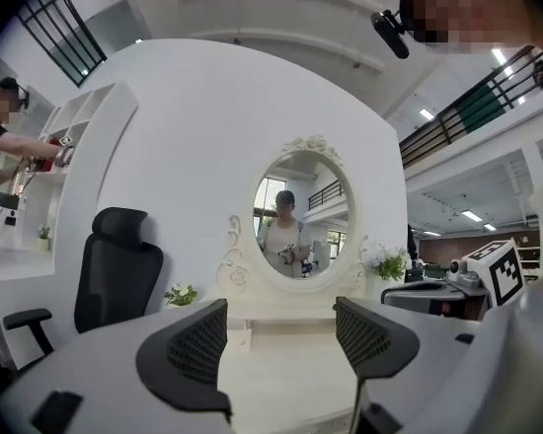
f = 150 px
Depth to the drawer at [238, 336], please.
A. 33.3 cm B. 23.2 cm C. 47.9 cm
A
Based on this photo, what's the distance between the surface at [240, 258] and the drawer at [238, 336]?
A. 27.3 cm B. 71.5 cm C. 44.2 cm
A
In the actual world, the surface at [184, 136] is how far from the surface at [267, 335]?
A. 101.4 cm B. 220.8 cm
A
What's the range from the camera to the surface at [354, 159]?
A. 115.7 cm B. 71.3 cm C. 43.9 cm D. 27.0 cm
B
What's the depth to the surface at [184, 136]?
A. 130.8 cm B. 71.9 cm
B
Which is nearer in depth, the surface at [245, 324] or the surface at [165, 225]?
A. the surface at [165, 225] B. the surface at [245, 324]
B
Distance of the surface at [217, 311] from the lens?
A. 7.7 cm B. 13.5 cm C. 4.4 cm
A
